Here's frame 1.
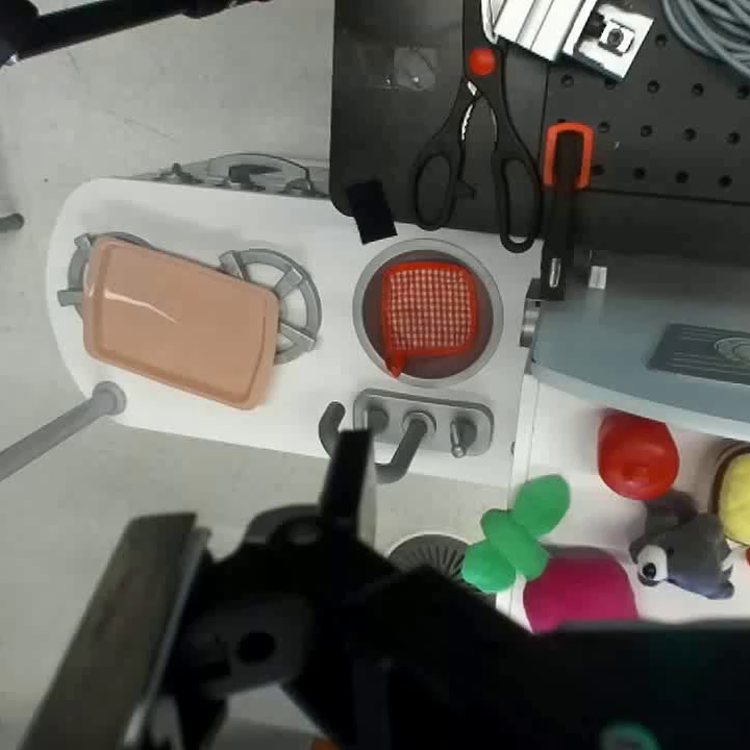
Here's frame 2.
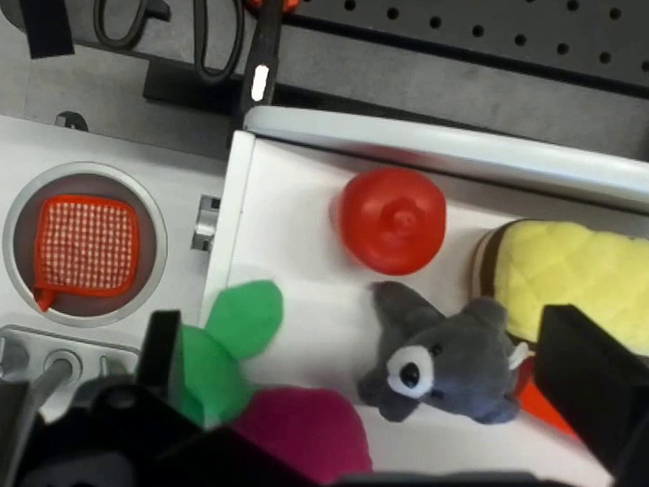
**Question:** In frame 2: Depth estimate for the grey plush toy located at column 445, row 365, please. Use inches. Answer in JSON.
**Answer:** {"estimate_in": 9.0}

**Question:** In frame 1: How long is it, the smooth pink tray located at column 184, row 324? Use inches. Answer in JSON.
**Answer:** {"estimate_in": 8.9}

